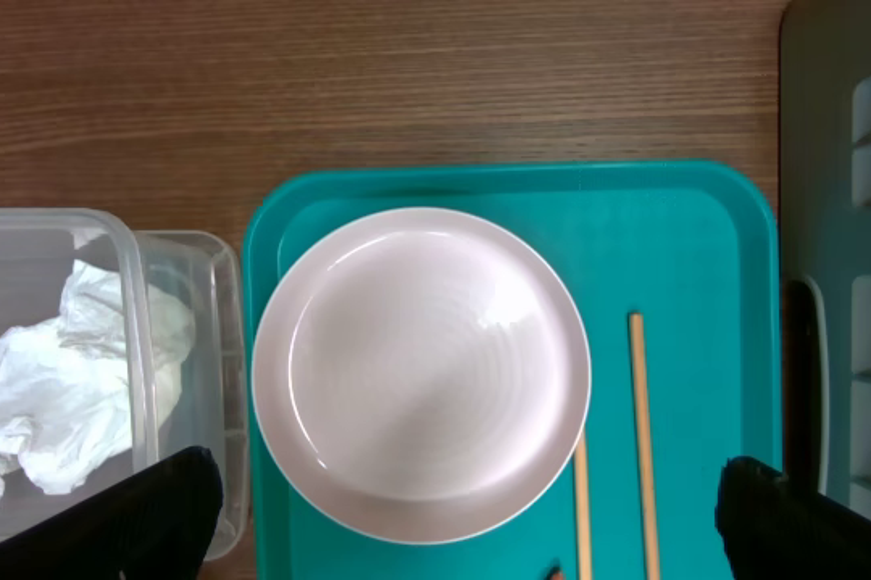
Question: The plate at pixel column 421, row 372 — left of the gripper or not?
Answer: Yes.

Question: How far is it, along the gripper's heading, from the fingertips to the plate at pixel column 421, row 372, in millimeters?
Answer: 181 millimeters from the fingertips.

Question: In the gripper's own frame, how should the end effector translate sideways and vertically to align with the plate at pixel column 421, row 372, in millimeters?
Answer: Move 28 millimeters to the left and 104 millimeters down.

